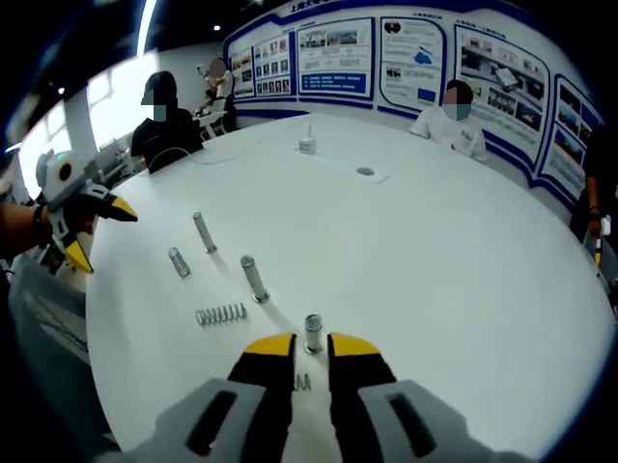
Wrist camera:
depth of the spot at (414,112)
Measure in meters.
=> 1.548 meters or so.
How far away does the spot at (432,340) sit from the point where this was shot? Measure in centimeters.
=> Around 15.5 centimeters.
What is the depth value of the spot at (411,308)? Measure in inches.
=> 7.3 inches.
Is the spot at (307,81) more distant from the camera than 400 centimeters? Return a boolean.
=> false
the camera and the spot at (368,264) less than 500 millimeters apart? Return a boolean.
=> true
